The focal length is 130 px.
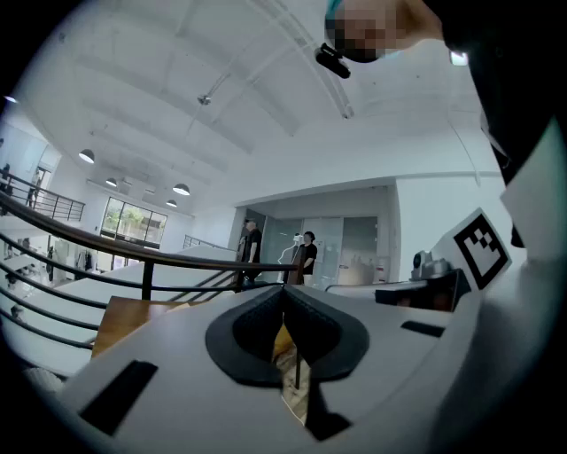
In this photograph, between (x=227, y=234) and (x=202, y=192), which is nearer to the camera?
(x=227, y=234)

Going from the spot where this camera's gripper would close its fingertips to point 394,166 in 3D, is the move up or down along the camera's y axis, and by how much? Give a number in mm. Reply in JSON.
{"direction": "up", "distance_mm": 716}

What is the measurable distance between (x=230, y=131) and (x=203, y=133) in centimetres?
76.0

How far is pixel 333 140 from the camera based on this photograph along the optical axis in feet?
5.914

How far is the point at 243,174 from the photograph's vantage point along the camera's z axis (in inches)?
129.55

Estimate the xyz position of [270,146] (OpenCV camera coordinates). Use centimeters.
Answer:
(-25.2, -175.4, 280.6)

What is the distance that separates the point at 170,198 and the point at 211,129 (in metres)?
4.293

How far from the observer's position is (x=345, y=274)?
3.045 meters

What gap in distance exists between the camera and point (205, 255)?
219.0 cm

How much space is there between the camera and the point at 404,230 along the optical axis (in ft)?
3.718

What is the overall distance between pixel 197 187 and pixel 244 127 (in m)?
3.826

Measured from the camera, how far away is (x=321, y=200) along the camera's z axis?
3.875 meters

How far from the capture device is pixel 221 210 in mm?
4161

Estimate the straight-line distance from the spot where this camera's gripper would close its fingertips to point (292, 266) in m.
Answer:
1.624

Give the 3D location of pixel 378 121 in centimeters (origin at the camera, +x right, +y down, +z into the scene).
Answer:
(140.2, -148.3, 139.4)

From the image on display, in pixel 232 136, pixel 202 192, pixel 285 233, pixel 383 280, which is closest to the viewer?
pixel 383 280

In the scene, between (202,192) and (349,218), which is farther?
(202,192)

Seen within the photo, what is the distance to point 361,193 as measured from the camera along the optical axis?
10.521 ft

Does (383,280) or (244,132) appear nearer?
(383,280)

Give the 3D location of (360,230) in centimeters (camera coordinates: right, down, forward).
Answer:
(197.3, 18.9, 308.3)

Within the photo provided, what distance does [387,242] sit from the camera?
2.599 meters

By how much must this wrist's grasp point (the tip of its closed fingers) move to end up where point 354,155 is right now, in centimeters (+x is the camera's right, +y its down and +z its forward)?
(96.6, -96.0, 143.4)

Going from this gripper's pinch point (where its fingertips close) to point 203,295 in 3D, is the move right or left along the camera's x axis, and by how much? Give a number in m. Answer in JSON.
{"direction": "left", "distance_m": 1.433}

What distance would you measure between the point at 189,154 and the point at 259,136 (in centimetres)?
219.8

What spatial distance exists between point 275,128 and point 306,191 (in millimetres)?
1655

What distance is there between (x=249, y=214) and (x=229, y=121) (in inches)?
102.60

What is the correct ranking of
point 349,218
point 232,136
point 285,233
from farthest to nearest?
1. point 285,233
2. point 349,218
3. point 232,136
